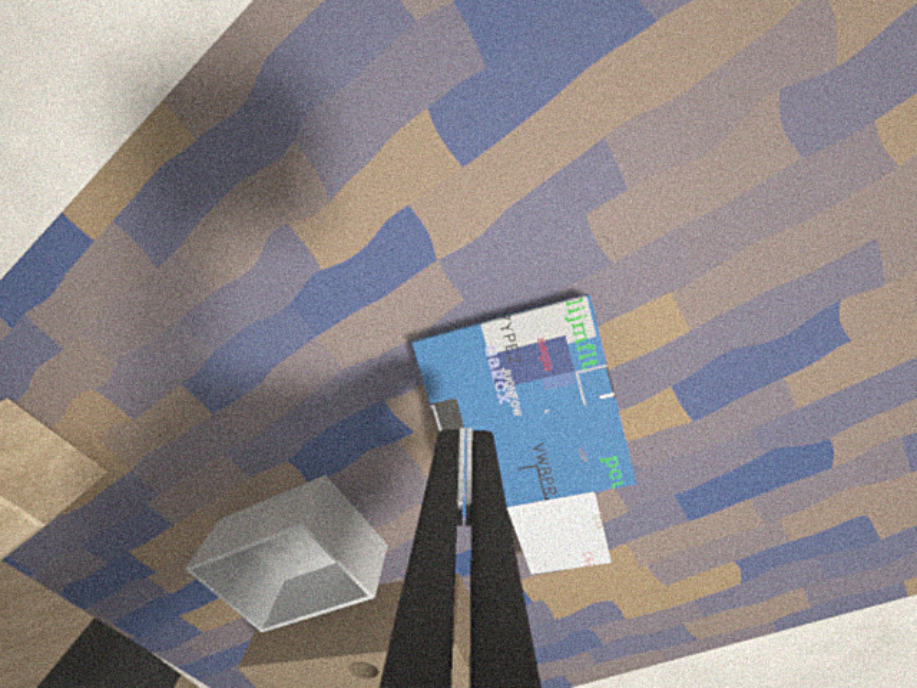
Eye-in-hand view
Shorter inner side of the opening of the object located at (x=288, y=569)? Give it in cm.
5.5cm
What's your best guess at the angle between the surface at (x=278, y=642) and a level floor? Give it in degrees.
90°
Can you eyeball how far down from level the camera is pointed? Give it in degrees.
64°
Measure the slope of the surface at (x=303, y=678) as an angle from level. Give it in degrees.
0°
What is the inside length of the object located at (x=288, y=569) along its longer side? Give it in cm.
7.3cm
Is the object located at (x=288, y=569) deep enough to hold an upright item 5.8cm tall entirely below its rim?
no
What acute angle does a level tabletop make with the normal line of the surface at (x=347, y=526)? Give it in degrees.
0°
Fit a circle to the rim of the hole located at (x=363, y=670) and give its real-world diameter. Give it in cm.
1.7cm
